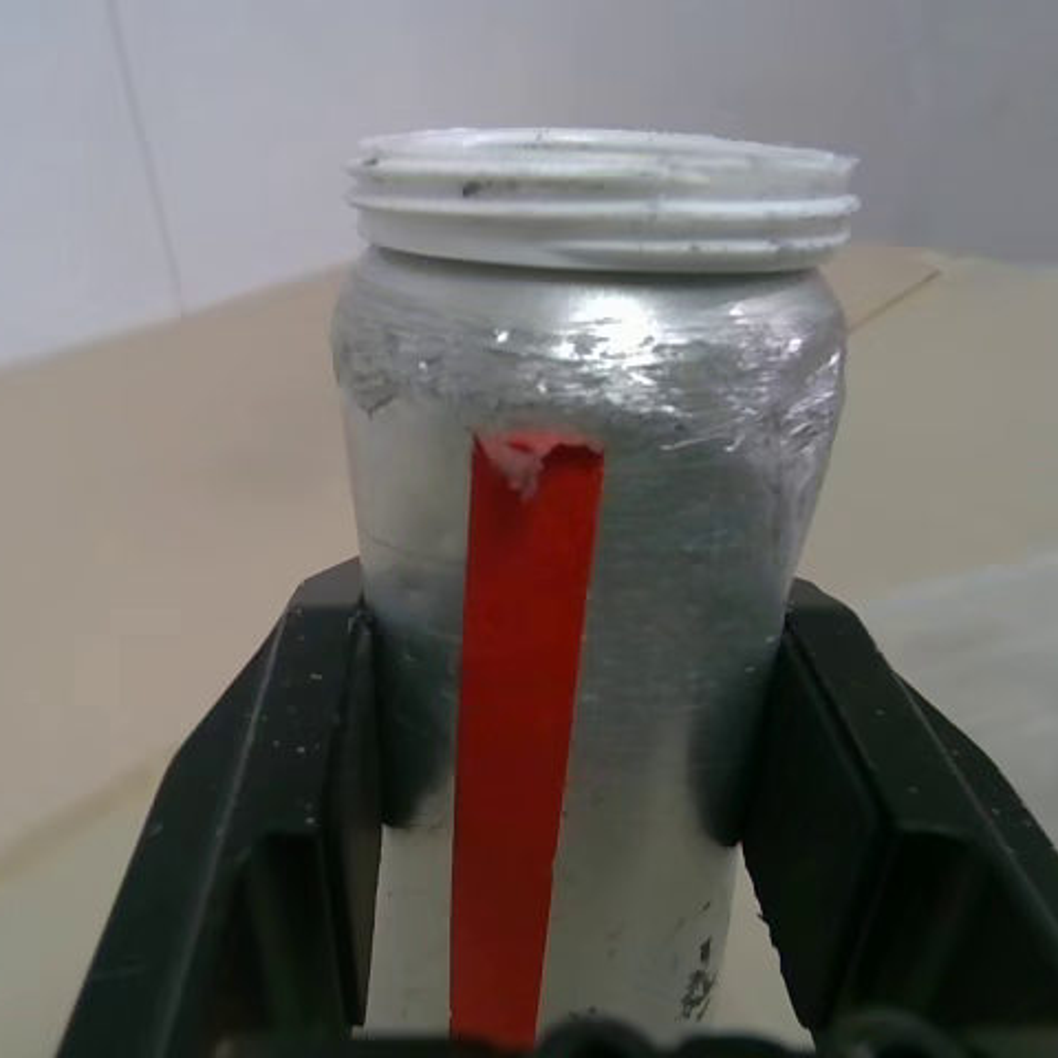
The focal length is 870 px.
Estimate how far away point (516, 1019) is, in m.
0.081
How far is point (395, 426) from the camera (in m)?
0.067
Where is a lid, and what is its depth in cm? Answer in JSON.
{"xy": [503, 197], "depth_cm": 6.1}
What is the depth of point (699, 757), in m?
0.073
